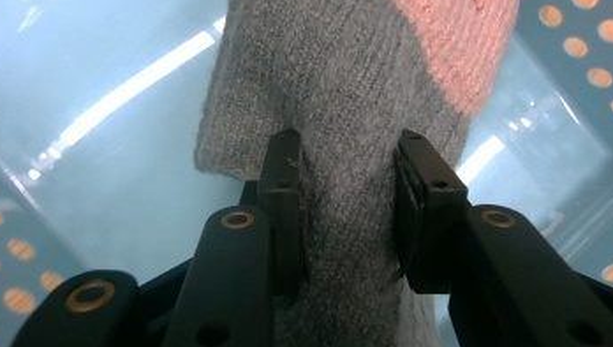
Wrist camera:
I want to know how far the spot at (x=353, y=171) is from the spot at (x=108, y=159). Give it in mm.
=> The real-world distance between the spot at (x=353, y=171) and the spot at (x=108, y=159) is approximately 109 mm.
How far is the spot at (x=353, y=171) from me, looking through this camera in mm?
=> The spot at (x=353, y=171) appears at a camera distance of 88 mm.
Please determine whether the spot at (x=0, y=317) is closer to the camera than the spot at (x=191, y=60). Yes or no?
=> Yes.
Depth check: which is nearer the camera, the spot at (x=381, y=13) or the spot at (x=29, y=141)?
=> In this photo, of the spot at (x=381, y=13) and the spot at (x=29, y=141), the one closer to the camera is the spot at (x=381, y=13).
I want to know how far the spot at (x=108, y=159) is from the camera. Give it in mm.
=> The camera is separated from the spot at (x=108, y=159) by 151 mm.
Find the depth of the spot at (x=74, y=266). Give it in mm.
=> From the viewpoint of this photo, the spot at (x=74, y=266) is 145 mm away.
